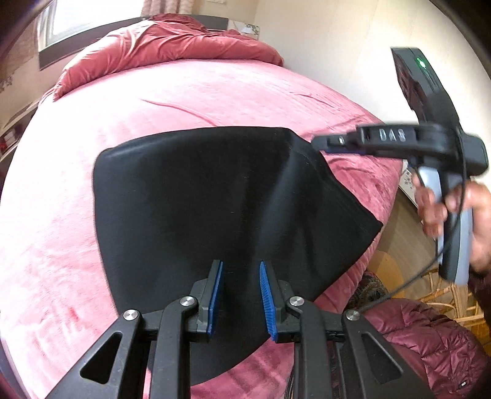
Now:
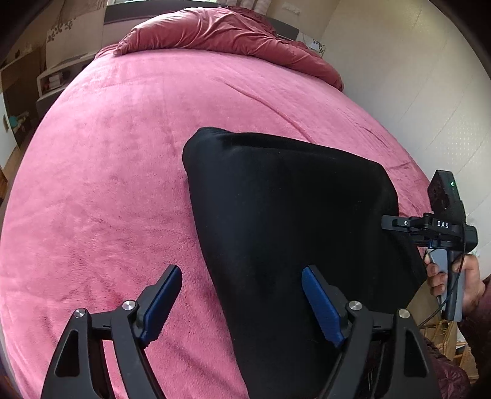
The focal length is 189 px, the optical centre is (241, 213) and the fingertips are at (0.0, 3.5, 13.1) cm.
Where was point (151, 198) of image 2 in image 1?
[79, 229]
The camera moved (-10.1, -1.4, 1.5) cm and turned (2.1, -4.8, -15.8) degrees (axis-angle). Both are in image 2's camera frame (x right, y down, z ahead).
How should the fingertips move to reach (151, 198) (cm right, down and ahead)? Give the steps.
Same point in image 1: (79, 229)
Lens distortion: too large to triangulate
Estimated depth ≈ 17.5 cm
Right of the camera ≈ -9.1 cm
Down from the camera ≈ -1.5 cm
From the fingertips = (right, down, depth) − fingertips = (-9.1, -1.5, 17.5) − (0.0, 3.5, 13.1) = (-9.1, -5.0, 4.4) cm
Between the fingers? no
